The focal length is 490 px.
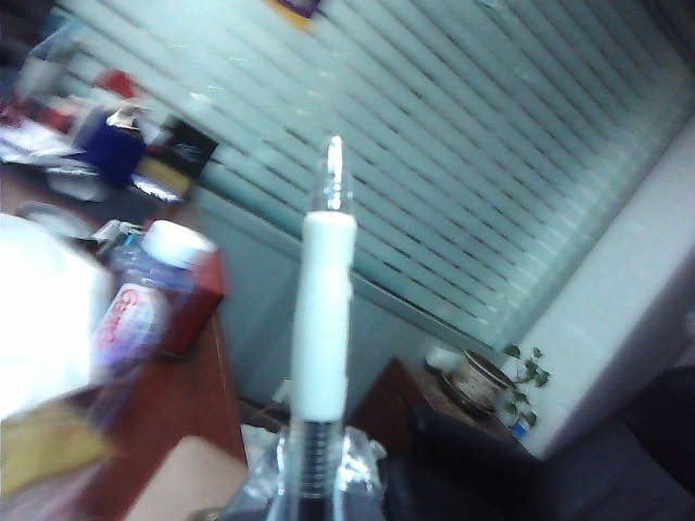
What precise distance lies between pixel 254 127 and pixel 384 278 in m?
0.614

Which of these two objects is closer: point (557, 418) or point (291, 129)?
point (291, 129)

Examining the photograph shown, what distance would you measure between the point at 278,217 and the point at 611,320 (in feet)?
3.540

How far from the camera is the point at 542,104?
4.788 feet

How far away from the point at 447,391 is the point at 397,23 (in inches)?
42.47

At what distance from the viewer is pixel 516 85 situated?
4.613 ft

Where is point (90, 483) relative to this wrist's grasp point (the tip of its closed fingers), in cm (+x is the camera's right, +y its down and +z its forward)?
(-12.3, 6.8, 13.6)

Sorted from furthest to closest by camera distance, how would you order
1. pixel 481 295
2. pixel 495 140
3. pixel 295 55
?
pixel 481 295 → pixel 495 140 → pixel 295 55

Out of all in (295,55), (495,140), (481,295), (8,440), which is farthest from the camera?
(481,295)

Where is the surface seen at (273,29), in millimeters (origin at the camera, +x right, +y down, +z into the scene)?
(-193, -548, 1159)

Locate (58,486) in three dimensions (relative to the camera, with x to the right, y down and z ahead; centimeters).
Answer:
(-13.8, 10.4, 22.9)

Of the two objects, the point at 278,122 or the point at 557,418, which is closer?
the point at 278,122

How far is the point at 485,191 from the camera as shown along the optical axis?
153.0 centimetres

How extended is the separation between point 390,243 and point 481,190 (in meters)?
0.329

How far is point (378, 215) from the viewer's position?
4.775 feet

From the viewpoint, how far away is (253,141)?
1244 mm

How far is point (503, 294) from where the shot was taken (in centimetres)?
172.6

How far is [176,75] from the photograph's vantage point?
113.4 cm

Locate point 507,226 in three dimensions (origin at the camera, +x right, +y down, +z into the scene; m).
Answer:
(0.500, -0.120, 1.611)

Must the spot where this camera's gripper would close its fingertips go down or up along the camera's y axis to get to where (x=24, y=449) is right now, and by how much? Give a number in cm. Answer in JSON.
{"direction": "down", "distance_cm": 4.3}

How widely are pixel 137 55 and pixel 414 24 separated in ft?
2.190

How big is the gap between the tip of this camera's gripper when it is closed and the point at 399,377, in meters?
1.487

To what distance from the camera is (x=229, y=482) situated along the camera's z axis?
301 mm

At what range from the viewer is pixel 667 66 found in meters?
1.531

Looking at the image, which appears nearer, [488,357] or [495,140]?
[495,140]

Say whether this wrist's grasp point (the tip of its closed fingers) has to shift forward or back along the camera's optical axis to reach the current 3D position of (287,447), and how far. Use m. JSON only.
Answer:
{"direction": "back", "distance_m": 0.019}

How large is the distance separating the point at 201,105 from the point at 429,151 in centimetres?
63.1
